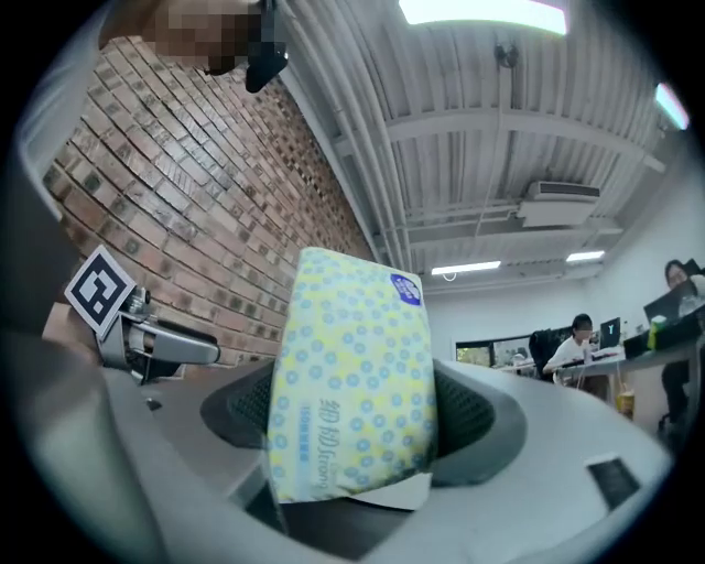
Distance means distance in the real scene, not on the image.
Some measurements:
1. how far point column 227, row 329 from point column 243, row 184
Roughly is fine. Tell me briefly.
Just about 56 cm.
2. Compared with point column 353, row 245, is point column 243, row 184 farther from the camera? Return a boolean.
false
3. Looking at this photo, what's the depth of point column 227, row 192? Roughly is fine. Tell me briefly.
Maybe 49 cm.
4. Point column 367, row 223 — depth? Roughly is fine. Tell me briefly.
275 cm.
